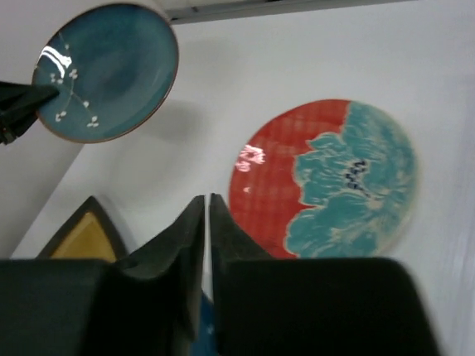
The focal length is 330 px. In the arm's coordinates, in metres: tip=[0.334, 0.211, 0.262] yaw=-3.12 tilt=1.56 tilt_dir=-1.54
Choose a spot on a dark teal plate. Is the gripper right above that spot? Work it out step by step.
Dark teal plate: at (110, 61)
Where the gripper would land: (344, 314)
Offset right in the picture ≈ -0.198 m
Offset up in the picture ≈ 0.318 m
Picture right, in the arm's axes = (cos(yaw), sin(yaw)) = (cos(-3.12), sin(-3.12)) = (-1.000, -0.022)
Picture up, in the arm's axes = (-sin(yaw), cos(yaw)) = (0.022, -1.000)
Move = offset right · picture right + offset up · picture up = -0.198 · (-1.000, -0.022) + 0.318 · (0.022, -1.000) = (0.205, -0.314) m
Target = tip + move = (0.334, 0.211) + (0.205, -0.314) = (0.539, -0.103) m
Distance to move = √(0.205² + (-0.314)²) = 0.375 m
Lined up (within 0.02 m)? 0.375 ≥ 0.02, so no
